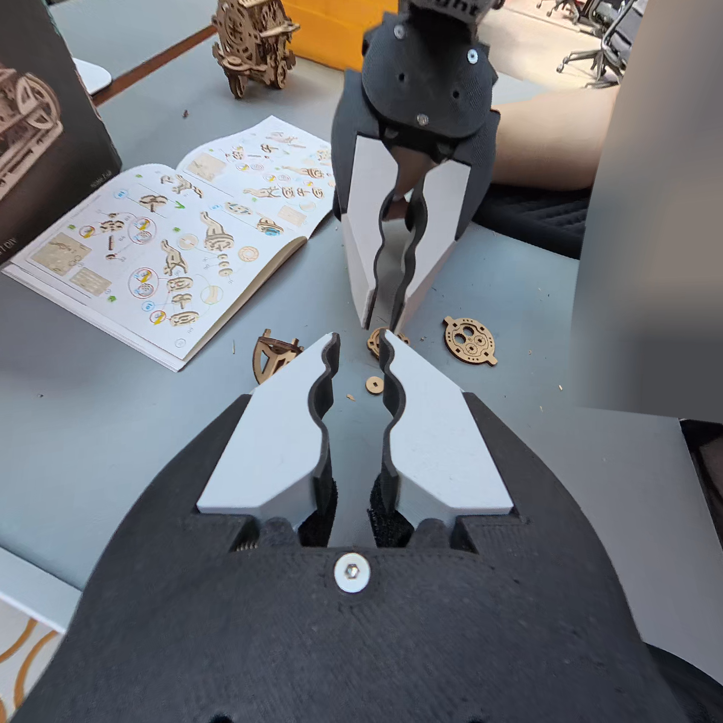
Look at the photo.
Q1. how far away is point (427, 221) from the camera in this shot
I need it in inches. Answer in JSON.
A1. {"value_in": 6.8}

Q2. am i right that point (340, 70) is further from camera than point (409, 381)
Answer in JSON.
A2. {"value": true}

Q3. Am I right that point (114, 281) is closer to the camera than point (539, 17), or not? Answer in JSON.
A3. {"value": true}

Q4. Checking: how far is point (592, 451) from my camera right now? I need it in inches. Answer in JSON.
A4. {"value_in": 8.5}

